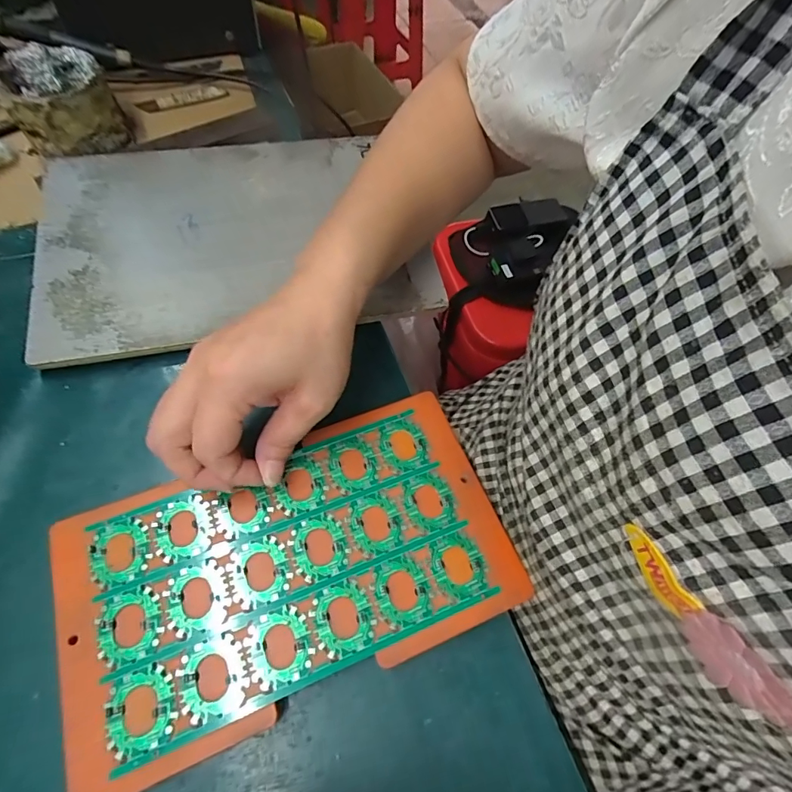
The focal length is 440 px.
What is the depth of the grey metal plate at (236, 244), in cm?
35.9
